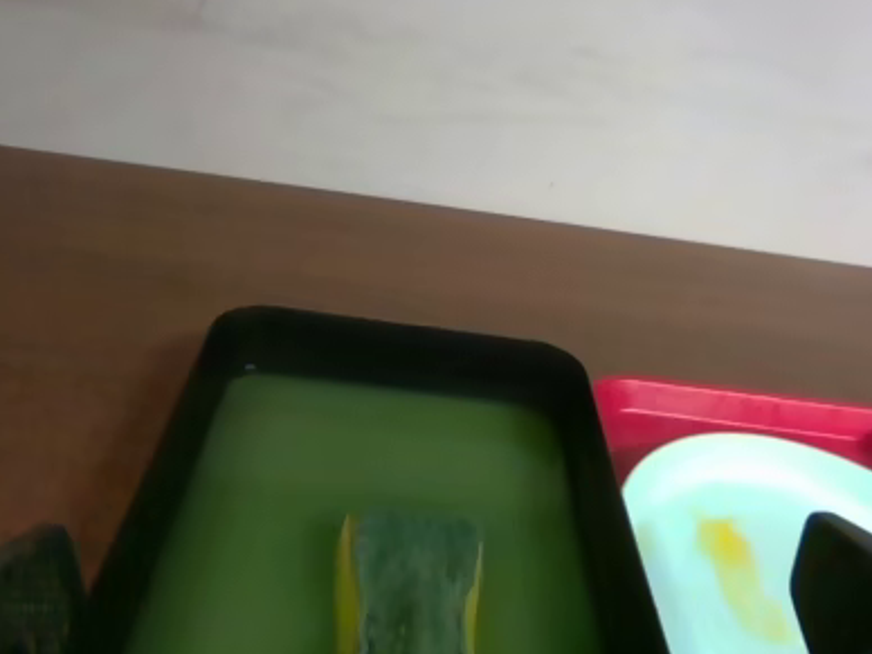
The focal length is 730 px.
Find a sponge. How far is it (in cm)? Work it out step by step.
Location: (407, 556)
Opposite edges: (338, 606), (475, 606)
Size in pixels = 475 - 338 = 137 px
Actual size ≈ 4.8 cm
Distance from the camera = focal length * actual size / size in pixels = 730 * 4.8 / 137 = 25.6 cm
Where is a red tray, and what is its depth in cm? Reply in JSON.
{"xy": [657, 412], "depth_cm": 41.4}
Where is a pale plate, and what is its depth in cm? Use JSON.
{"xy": [727, 491], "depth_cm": 36.3}
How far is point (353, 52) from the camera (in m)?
0.566
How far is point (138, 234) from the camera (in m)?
0.499
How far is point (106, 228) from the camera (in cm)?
49.8
